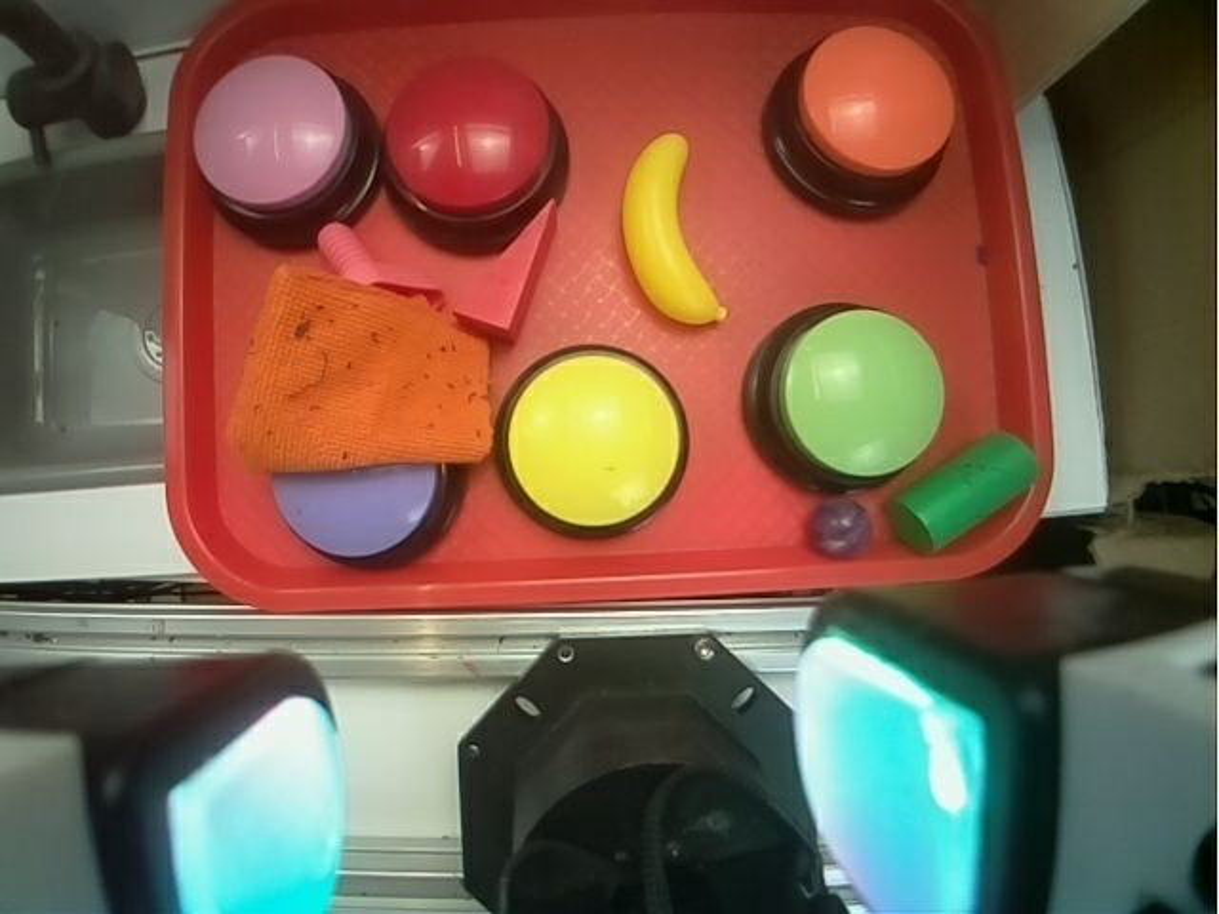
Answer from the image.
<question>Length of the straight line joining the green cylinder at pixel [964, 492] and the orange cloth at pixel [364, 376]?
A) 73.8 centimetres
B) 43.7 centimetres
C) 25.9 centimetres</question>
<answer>C)</answer>
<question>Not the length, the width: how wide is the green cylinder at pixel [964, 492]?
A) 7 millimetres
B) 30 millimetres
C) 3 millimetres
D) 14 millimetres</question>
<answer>B)</answer>
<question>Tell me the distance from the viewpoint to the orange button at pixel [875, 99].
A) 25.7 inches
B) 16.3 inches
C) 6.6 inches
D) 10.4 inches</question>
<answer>D)</answer>
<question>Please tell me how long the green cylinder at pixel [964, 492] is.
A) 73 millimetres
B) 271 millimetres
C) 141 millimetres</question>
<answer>A)</answer>
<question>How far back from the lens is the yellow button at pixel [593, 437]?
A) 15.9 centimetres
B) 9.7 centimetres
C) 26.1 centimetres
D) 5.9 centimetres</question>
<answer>C)</answer>
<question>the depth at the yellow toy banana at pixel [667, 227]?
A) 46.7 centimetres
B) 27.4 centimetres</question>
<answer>B)</answer>
